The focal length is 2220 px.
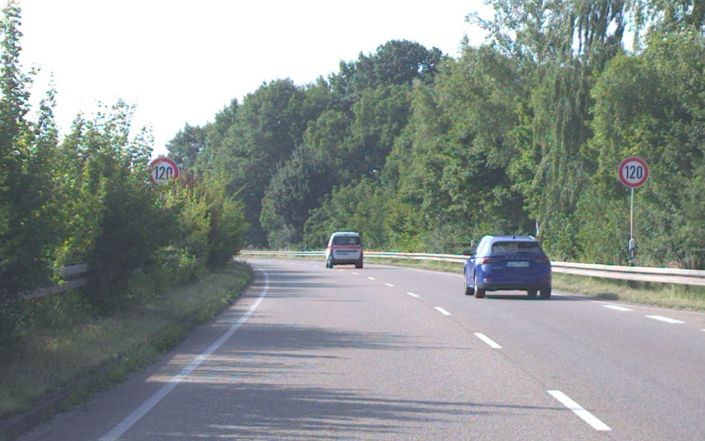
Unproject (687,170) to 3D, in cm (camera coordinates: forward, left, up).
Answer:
(5982, -906, 135)

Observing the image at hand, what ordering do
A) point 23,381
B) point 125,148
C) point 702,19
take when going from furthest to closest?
point 702,19 → point 125,148 → point 23,381

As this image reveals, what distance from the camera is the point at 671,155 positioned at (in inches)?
2370

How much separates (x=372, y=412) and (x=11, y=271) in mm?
3267

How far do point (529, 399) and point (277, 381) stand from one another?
348 cm

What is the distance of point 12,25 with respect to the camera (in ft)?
71.1

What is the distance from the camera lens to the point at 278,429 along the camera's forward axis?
17224 mm

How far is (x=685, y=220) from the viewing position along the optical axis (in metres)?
61.3

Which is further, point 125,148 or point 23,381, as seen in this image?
point 125,148

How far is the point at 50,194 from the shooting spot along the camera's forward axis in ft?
67.0

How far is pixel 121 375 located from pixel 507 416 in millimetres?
4564

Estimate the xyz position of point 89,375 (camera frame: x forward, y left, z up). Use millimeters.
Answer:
(20499, 2419, -1417)

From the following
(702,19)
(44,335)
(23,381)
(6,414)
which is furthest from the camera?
(702,19)

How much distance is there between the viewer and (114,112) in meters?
31.2

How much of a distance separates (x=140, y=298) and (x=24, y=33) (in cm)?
1078

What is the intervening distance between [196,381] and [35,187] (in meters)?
2.82

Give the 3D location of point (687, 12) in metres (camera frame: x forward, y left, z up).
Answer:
(62.86, -9.50, 5.85)

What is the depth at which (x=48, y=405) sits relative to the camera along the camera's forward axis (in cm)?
1754

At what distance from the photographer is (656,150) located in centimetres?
6038

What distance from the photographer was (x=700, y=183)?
5885 centimetres

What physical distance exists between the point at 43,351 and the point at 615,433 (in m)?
6.31

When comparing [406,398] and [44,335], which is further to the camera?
[44,335]

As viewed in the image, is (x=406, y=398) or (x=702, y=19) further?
(x=702, y=19)
